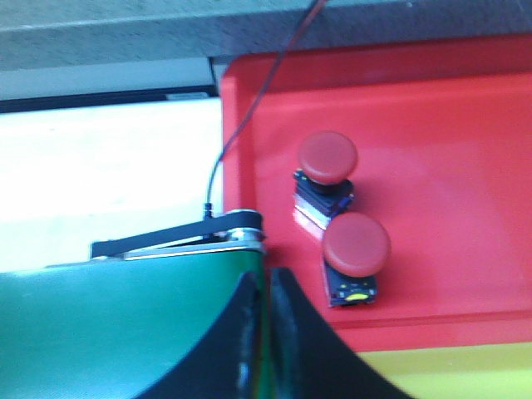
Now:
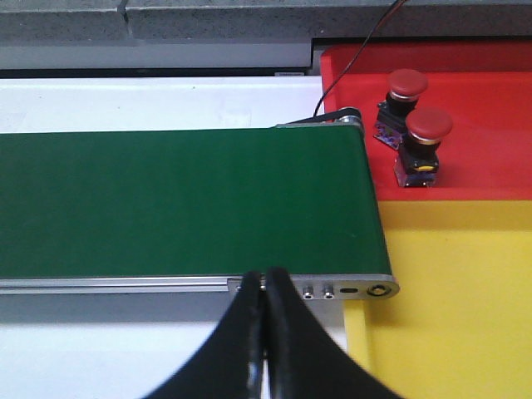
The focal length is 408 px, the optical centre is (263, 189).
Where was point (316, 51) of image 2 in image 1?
[217, 67]
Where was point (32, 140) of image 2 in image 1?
out of view
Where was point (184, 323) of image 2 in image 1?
out of view
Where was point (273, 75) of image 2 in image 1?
[166, 98]
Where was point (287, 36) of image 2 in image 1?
[165, 57]
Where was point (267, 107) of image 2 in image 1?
[153, 160]
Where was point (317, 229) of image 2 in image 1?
out of view
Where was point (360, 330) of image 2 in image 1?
out of view
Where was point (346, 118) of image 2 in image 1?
[239, 231]
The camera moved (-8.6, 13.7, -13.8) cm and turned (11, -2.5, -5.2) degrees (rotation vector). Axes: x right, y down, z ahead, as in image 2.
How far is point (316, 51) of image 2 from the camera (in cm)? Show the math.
In image 1: (217, 67)
Lens distortion: small
Corrected for the turn = (217, 67) rotated by (-11, 2.5, 5.2) degrees = (244, 146)
Disparity in y = 146 - 51 = 95 px
Pixels from centre = 146 - 189 = -43 px
Depth = (focal length * move down - pixels from centre * move ahead) / disparity = (408 * 13.7 - (-43) * (-13.8)) / 95 = (5589.6 - 593.4) / 95 = 4996.2 / 95 = 52.6 cm
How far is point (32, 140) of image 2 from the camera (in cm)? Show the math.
In image 1: out of view, so can't triangulate
Depth by eye: about 37.1 cm
